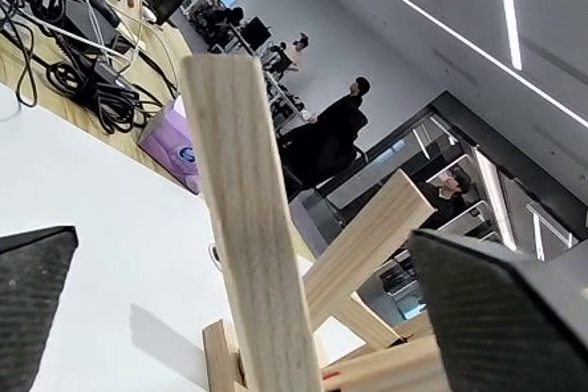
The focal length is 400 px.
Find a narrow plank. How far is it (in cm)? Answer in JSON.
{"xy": [226, 91], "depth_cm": 8.2}
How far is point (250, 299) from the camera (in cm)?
8.7
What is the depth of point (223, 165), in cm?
8.2
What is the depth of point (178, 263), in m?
0.469
